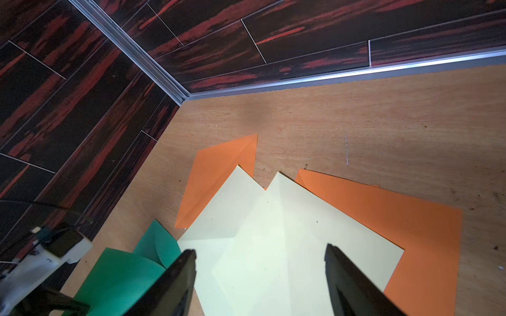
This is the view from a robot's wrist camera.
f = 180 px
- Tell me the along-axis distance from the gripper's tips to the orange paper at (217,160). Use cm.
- ~31.2 centimetres
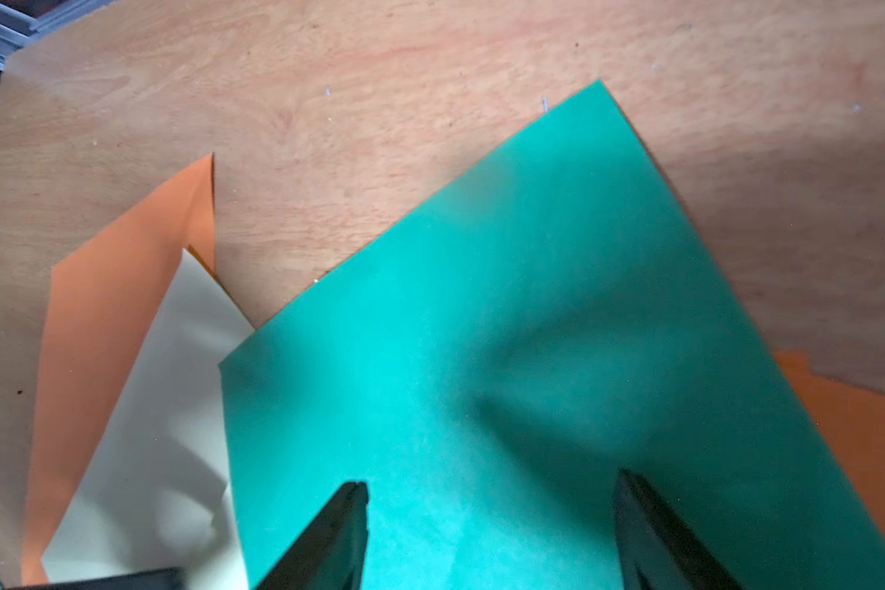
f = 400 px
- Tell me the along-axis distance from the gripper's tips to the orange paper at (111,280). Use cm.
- ~14.7 centimetres
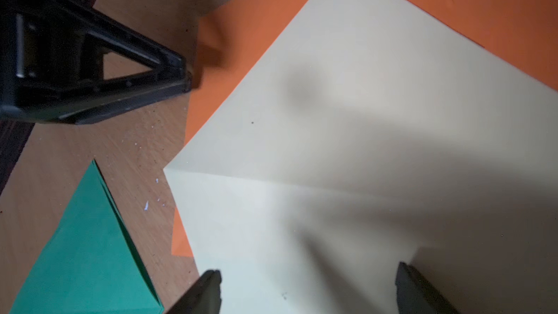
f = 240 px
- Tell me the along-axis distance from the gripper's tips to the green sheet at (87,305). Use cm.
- ~5.7 centimetres
